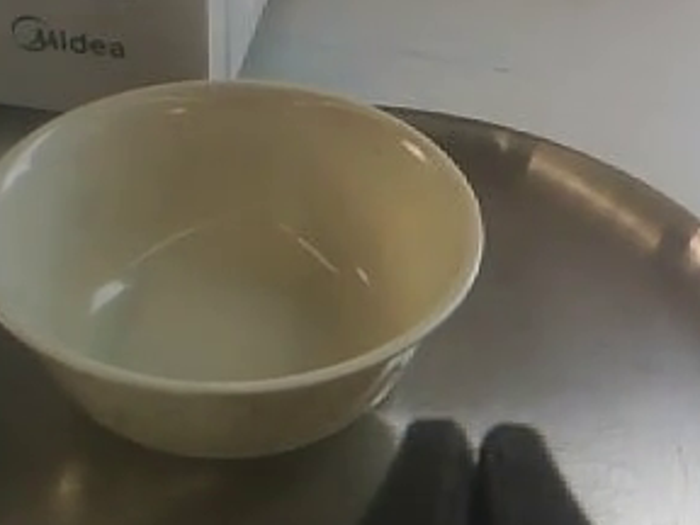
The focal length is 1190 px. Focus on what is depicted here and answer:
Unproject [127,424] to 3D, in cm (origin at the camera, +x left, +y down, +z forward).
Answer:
(5.2, 3.8, 29.3)

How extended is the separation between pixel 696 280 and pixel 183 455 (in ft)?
0.57

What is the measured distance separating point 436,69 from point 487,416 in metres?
0.21

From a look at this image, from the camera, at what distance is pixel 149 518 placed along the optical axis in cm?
30.4

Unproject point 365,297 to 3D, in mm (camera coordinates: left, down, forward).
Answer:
(-5, 10, 356)

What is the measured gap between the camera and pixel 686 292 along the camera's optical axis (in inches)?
14.79

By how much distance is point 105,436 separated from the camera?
0.32 m

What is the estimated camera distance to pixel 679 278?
0.38 m

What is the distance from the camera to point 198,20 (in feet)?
1.27

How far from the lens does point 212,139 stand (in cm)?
35.9

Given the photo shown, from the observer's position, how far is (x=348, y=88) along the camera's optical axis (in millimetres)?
482

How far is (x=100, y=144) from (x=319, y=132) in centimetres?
6.2

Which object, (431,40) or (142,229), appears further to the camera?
(431,40)

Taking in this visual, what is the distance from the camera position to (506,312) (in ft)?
1.22

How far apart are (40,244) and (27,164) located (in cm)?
2.1

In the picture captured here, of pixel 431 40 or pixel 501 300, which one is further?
pixel 431 40
